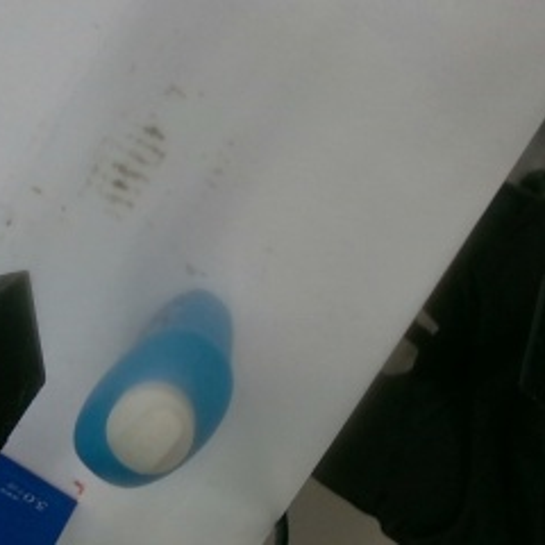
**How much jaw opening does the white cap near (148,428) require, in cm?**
About 3.1 cm

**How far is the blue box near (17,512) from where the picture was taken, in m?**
About 0.327 m

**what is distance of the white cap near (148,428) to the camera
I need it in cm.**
About 17.7 cm

